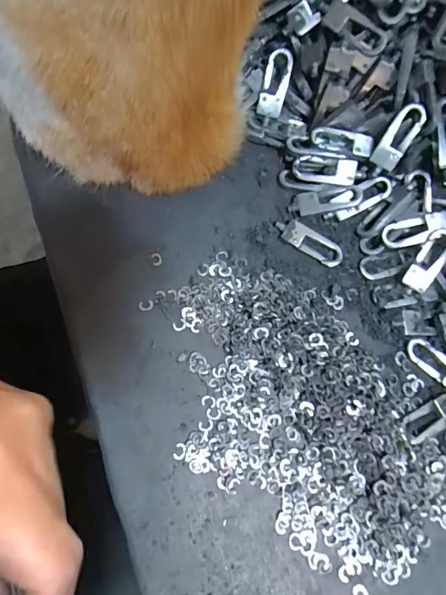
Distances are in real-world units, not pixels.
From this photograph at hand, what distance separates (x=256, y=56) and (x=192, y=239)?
127mm

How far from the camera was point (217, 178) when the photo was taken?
25.6 cm

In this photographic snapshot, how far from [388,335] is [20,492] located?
0.199 meters

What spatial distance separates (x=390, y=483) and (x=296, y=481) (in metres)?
0.049

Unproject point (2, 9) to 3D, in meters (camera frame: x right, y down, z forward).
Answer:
(-0.087, -0.114, 0.159)

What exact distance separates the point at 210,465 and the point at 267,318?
8.3cm

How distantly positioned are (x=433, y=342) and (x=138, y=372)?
17.0 cm

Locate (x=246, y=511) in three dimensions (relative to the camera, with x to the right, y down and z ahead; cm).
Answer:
(1.2, 11.0, 20.7)

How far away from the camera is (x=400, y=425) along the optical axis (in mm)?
218

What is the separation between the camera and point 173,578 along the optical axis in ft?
0.642

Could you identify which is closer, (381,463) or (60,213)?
(381,463)

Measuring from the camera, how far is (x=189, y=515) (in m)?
0.204

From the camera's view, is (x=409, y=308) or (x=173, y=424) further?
(x=409, y=308)

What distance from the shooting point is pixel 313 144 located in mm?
252

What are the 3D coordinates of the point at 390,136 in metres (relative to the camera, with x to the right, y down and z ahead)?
(0.099, -0.095, 0.239)

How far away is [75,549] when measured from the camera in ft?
0.441

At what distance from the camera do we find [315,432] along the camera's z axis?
0.703 feet

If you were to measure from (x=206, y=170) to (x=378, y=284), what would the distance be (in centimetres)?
12.3

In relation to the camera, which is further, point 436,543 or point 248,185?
point 248,185

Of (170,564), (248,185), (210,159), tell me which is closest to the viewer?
(170,564)

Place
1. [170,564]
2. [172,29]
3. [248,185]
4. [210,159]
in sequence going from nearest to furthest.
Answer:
[172,29] → [170,564] → [210,159] → [248,185]

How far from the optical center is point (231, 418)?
0.714ft

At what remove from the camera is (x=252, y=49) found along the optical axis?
0.256 metres
